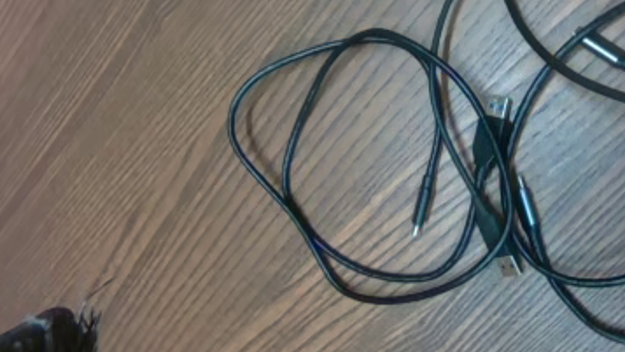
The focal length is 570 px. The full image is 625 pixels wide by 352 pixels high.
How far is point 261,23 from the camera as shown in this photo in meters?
0.381

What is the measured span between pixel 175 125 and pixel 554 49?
0.856 feet

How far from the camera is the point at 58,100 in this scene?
1.535 feet

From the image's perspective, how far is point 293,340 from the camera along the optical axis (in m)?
0.383

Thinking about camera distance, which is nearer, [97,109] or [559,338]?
[559,338]

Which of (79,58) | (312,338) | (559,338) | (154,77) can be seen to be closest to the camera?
(559,338)

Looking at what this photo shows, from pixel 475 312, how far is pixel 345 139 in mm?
130

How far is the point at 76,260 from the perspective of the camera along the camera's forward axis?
0.467 meters

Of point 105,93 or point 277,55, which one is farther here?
point 105,93

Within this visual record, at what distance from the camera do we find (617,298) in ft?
0.959

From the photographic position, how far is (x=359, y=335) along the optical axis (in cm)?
36.2

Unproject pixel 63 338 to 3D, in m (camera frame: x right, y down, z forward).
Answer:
(-0.037, 0.024, 0.091)

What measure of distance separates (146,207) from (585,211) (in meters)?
0.301

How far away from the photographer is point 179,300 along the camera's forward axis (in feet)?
1.389

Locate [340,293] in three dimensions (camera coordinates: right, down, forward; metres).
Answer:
(0.019, 0.074, 0.365)

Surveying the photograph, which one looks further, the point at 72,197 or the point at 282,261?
the point at 72,197

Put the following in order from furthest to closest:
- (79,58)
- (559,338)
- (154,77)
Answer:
(79,58)
(154,77)
(559,338)

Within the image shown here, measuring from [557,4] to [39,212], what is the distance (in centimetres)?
41.8

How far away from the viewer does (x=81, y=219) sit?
463 millimetres

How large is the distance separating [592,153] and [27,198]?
429 millimetres

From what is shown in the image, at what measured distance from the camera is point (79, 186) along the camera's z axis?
0.461 m

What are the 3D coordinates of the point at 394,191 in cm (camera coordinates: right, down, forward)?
(5.1, 0.9, 34.5)

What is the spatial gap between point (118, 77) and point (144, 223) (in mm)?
110
